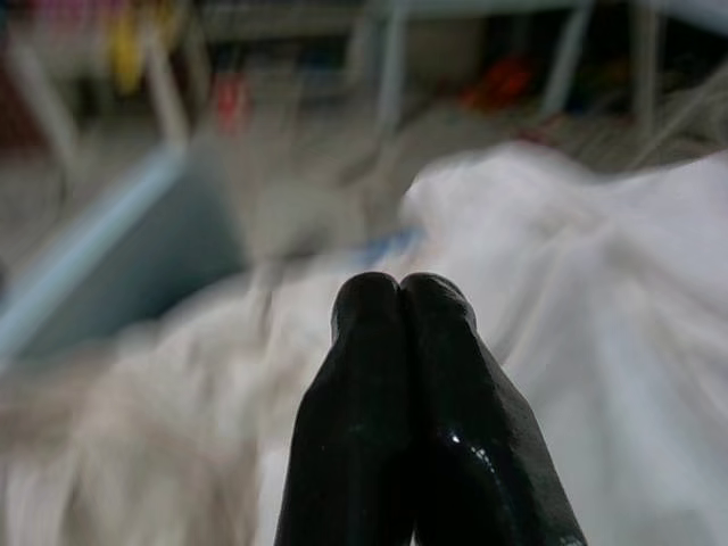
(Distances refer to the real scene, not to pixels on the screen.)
straight-line distance pixel column 265, row 337 to pixel column 521, row 209 = 14.8 centimeters
pixel column 282, row 314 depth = 25.9 centimeters
pixel column 521, row 209 camera distance = 22.5 centimeters
